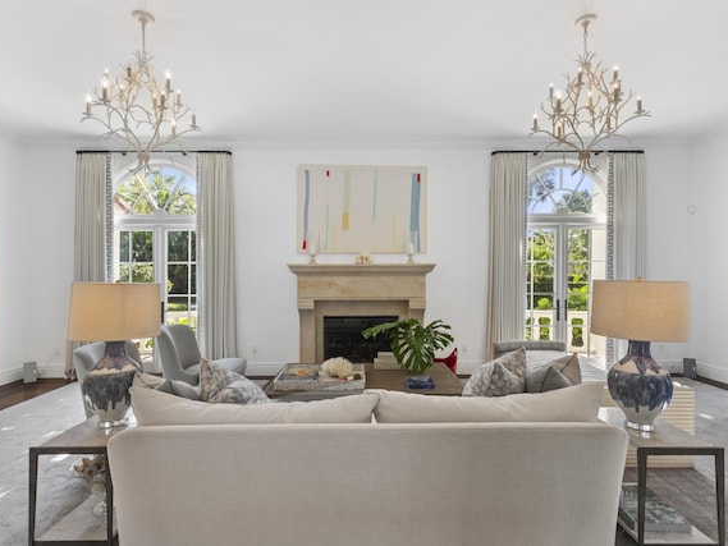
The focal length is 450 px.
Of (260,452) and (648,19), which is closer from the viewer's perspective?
(260,452)

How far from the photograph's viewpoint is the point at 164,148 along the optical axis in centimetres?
599

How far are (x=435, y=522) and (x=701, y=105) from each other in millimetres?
5461

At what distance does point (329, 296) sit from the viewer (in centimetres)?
581

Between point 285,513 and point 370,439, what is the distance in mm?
404

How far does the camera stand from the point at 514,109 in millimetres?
4951

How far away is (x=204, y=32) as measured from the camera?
339cm

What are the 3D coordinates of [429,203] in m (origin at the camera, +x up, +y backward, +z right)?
(0.93, -6.09, 0.88)

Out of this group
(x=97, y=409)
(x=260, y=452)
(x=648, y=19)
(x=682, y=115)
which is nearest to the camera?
(x=260, y=452)

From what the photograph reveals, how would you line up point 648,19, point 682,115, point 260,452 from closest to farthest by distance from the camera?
point 260,452, point 648,19, point 682,115

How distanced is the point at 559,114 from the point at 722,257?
13.2ft

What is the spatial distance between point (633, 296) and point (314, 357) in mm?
4171

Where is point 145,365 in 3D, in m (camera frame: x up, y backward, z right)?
(-1.28, -6.20, -3.04)

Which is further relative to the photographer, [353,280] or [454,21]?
[353,280]

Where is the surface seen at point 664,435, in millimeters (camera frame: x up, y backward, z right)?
(-801, -2228, 1480)

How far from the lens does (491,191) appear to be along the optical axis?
238 inches

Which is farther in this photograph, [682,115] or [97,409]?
[682,115]

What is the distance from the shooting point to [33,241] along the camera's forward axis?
19.7ft

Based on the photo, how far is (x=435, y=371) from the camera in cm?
419

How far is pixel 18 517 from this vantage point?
249 cm

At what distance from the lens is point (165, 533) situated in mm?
1617

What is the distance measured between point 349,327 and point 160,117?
3490 mm

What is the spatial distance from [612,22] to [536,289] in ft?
12.2
